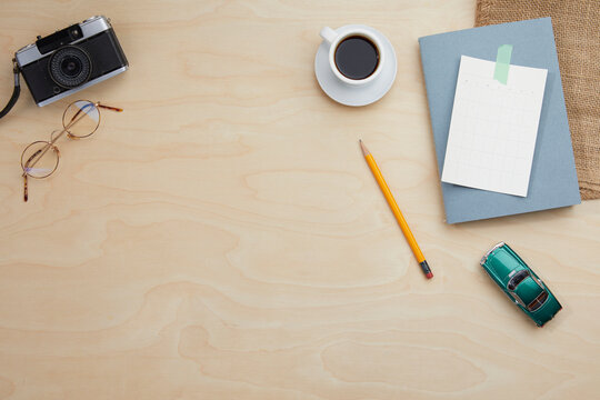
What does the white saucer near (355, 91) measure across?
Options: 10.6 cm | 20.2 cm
10.6 cm
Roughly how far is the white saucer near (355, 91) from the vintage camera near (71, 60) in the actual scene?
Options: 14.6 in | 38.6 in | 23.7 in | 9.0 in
14.6 in
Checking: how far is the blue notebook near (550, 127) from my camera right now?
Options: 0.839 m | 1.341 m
0.839 m
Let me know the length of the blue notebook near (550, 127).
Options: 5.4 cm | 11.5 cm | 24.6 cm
24.6 cm
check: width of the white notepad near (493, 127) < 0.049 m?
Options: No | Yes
No
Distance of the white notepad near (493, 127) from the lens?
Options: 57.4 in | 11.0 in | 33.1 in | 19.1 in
33.1 in
